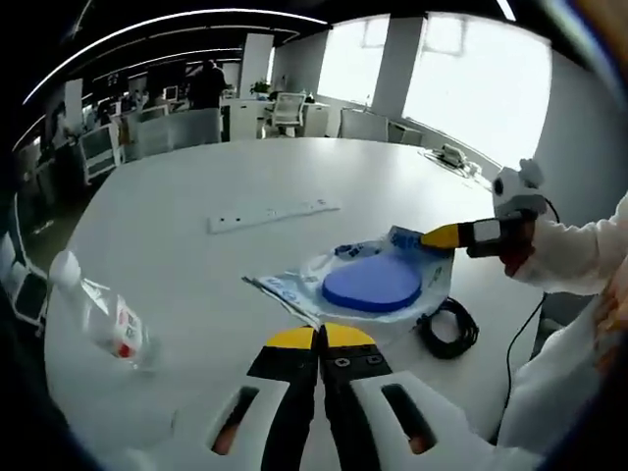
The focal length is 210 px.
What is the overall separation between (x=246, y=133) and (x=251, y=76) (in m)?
2.948

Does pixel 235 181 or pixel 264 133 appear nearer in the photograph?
pixel 235 181

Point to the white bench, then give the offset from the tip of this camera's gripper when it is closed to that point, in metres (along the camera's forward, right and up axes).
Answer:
(196, 186), offset (0.339, -0.320, 0.171)

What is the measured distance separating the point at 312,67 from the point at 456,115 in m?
3.562

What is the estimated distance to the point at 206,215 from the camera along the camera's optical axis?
0.385 meters

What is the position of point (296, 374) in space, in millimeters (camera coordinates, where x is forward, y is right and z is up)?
(60, -8, -50)

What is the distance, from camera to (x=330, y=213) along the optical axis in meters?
0.459

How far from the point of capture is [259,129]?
9.731 feet

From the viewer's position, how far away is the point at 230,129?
8.104 feet

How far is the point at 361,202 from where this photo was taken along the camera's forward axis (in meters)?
0.523

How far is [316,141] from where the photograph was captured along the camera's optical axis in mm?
916

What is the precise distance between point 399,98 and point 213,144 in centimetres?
258.9

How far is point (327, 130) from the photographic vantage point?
353.4 cm

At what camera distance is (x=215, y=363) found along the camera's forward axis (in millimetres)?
185

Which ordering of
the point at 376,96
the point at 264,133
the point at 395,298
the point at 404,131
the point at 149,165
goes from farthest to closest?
the point at 264,133
the point at 376,96
the point at 404,131
the point at 149,165
the point at 395,298

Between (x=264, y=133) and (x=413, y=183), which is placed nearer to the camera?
(x=413, y=183)

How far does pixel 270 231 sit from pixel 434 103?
2633mm

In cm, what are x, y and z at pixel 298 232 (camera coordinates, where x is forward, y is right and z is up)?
(39.3, -4.1, 0.2)

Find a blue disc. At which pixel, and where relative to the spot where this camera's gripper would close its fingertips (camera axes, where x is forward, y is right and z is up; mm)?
(373, 284), offset (47, 48, 7)
